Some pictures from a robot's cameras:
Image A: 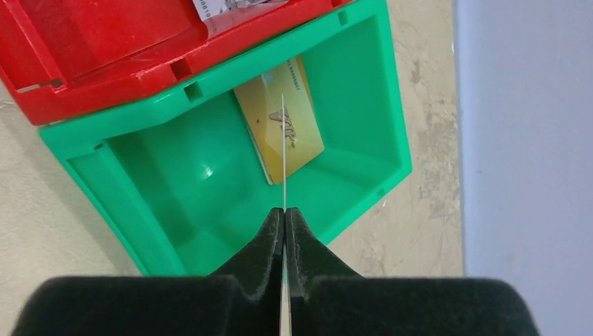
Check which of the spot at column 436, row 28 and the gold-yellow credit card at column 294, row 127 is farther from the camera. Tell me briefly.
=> I think the spot at column 436, row 28.
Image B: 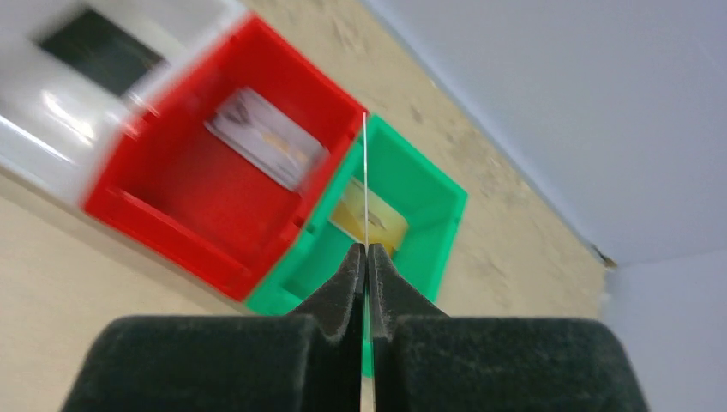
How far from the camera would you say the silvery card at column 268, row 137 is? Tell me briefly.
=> Close to 33.5 centimeters.
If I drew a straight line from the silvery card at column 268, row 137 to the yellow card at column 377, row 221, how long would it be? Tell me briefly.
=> My estimate is 13.2 centimeters.
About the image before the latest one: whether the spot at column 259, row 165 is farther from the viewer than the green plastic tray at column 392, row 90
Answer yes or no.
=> Yes.
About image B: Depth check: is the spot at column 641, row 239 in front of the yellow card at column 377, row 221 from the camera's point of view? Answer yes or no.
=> No.
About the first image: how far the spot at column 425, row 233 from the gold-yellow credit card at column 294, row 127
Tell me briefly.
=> About 25.8 centimeters.
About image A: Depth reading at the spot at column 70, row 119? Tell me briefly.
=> Around 14.3 centimeters.
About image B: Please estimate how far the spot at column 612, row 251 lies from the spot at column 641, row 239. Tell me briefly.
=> I'd say 5.3 centimeters.
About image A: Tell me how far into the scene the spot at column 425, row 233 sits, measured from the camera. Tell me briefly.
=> The depth is 43.5 centimeters.
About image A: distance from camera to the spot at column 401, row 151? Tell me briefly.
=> Around 23.5 centimeters.
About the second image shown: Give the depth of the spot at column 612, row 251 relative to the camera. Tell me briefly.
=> That's 59.4 centimeters.
